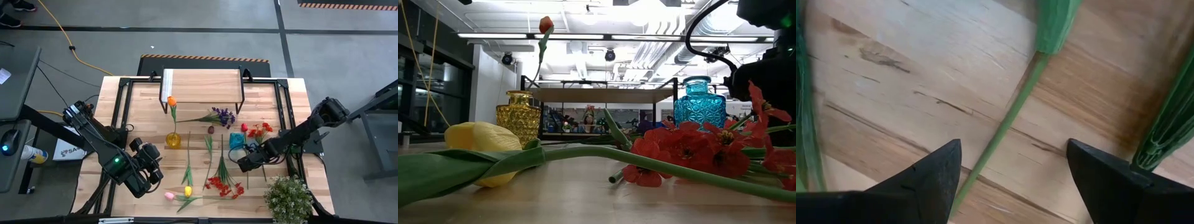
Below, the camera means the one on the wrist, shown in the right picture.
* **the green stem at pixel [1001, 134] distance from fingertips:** 1.1cm
